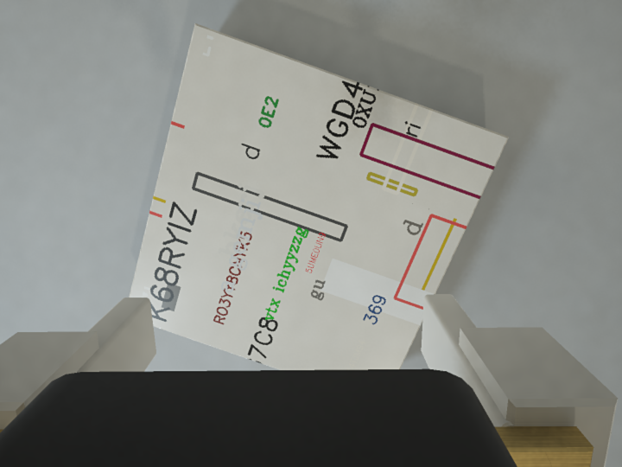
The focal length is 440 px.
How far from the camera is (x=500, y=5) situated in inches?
8.10

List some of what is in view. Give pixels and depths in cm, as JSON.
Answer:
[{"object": "box", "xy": [303, 210], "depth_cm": 20.5}]

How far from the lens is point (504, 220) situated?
0.23m

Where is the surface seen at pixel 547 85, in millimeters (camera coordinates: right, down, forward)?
(115, -72, 214)

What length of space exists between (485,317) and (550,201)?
2.85 inches

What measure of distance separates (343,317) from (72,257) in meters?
0.16

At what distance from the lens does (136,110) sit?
231mm

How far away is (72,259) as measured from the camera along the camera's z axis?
25.8cm

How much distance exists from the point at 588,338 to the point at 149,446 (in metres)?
0.27

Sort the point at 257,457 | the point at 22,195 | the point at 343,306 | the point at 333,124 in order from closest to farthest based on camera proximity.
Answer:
the point at 257,457 → the point at 333,124 → the point at 343,306 → the point at 22,195

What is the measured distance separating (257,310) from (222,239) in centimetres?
4.0

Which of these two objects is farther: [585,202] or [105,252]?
[105,252]

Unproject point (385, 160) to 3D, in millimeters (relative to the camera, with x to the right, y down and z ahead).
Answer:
(33, -33, 196)

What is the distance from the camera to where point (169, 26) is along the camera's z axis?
0.718 feet

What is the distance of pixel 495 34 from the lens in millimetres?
209

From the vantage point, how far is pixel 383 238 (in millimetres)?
206

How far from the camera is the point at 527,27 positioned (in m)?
0.21

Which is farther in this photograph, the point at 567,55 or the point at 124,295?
the point at 124,295
